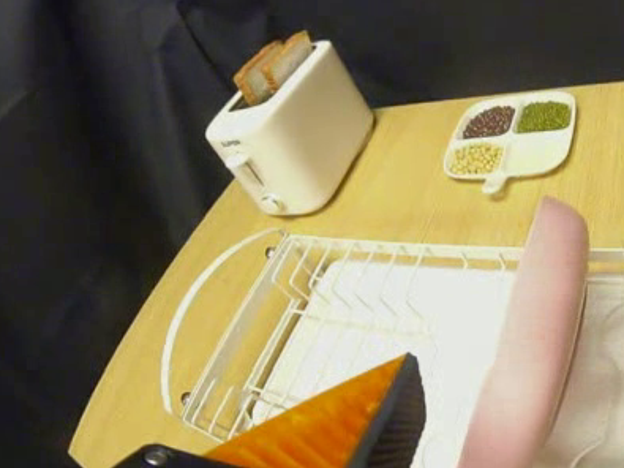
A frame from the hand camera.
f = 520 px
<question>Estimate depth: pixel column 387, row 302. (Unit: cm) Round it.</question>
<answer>47 cm.</answer>
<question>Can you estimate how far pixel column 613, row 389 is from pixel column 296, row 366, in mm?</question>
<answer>Around 280 mm, point to point.</answer>
